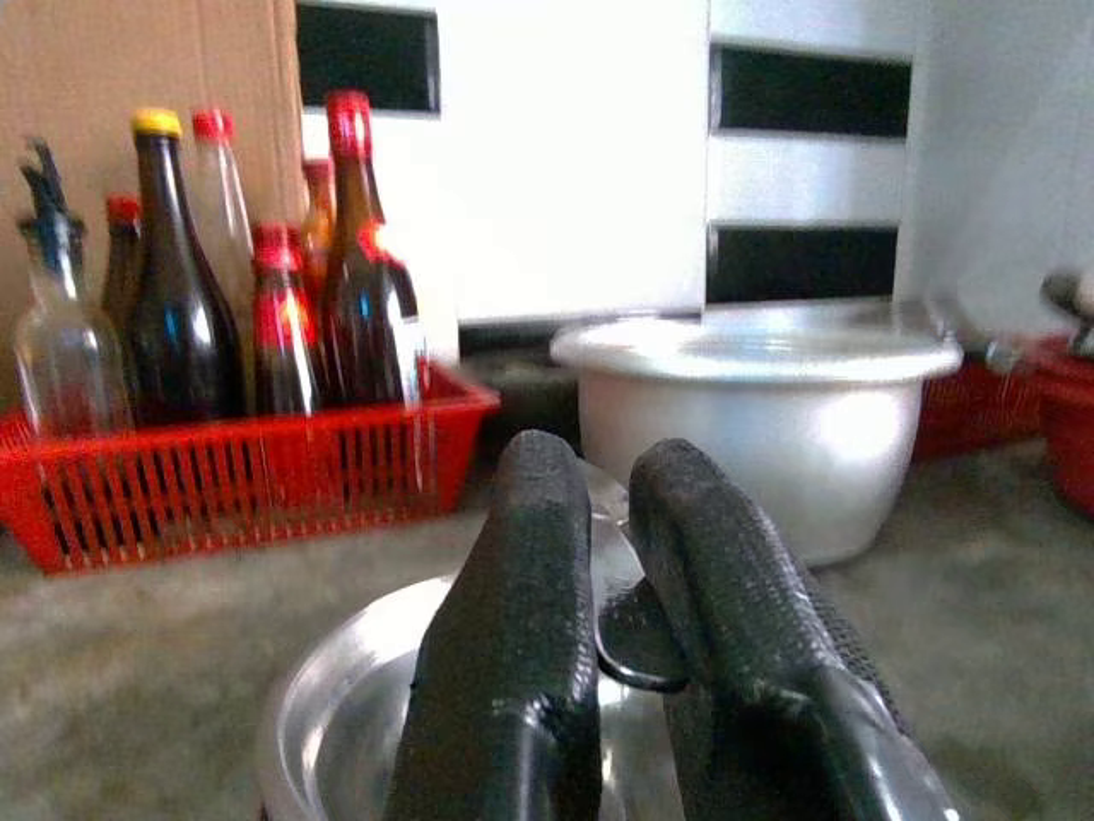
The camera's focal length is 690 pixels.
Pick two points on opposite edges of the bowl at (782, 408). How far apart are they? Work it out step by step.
Actual span ≈ 22.2 cm
Endpoints: (594, 327), (906, 463)
Apparent span = √((906 − 594)² + (463 − 327)²) = 340 px
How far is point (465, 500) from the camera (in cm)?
50.8
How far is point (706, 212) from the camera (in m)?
0.766
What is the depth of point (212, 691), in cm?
29.0
